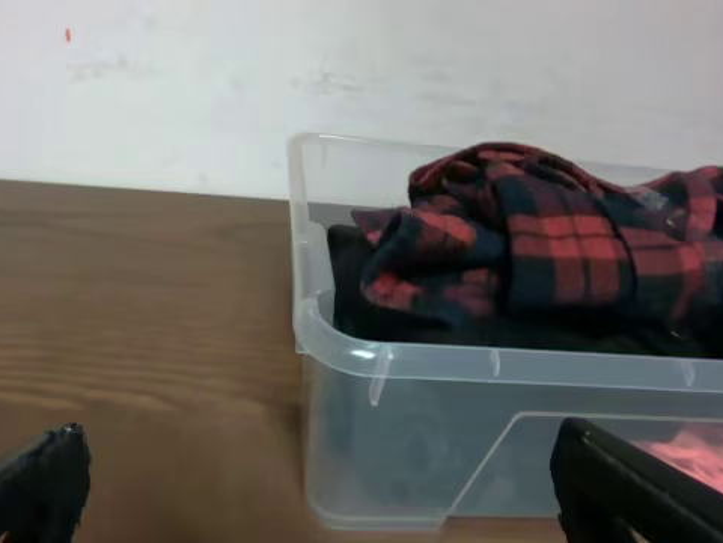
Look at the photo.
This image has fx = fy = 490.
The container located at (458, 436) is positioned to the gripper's right.
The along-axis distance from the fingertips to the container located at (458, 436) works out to 9.3 cm.
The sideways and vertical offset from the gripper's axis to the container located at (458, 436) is 6.7 cm to the right and 8.9 cm down.
